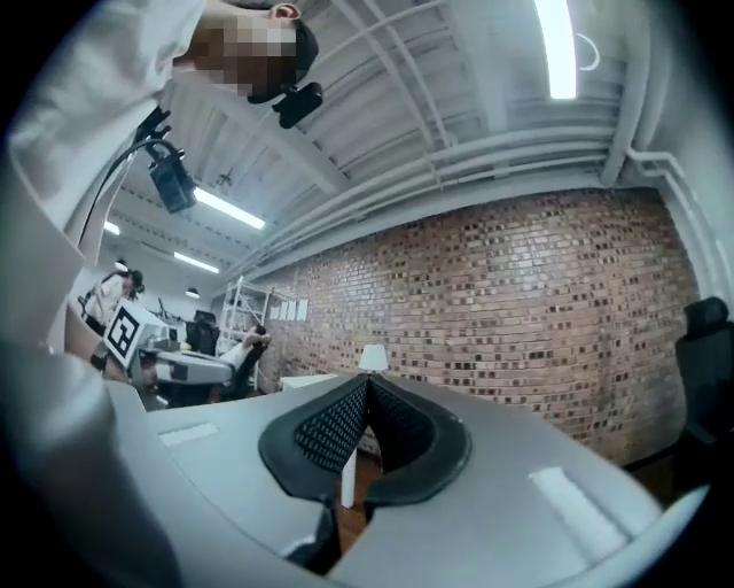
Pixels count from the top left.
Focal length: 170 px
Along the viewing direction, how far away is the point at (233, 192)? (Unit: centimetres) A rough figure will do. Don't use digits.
One hundred ninety-seven centimetres.
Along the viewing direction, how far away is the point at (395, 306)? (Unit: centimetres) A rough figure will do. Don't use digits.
One hundred fifty-nine centimetres.
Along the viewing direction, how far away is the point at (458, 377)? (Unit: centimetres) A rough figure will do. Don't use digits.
One hundred twelve centimetres.
